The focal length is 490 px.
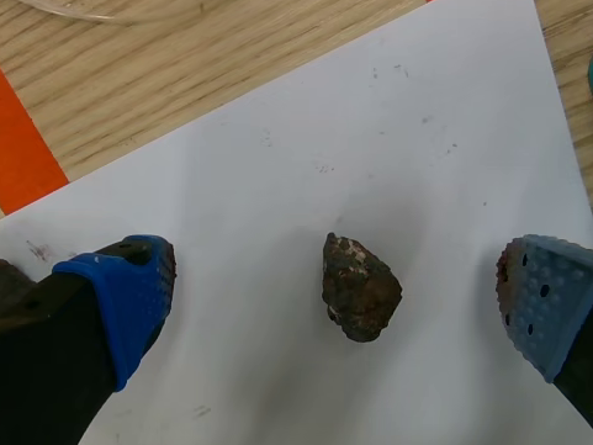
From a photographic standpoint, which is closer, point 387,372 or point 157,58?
point 157,58

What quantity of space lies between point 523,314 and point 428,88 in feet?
0.185

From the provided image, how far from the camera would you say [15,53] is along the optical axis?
0.115m

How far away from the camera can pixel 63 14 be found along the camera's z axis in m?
0.113

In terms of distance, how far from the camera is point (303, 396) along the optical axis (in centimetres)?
13.8

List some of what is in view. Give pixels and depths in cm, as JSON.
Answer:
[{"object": "small brown mineral", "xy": [363, 285], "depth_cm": 11.0}, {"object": "white paper", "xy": [414, 134], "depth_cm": 11.9}]

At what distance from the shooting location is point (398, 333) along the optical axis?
0.133 meters

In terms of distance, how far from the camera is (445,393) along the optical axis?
0.451ft

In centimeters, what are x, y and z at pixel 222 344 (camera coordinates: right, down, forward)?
(-2.1, 3.4, 13.4)

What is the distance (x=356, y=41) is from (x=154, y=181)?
59 millimetres

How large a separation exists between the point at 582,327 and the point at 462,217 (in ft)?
0.142

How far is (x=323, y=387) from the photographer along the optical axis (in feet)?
0.450

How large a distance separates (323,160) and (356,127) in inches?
0.44

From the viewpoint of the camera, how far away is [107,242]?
0.126 m

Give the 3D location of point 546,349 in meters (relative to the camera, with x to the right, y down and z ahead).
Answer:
(0.052, 0.026, 0.098)

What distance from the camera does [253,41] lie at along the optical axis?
11.4 centimetres
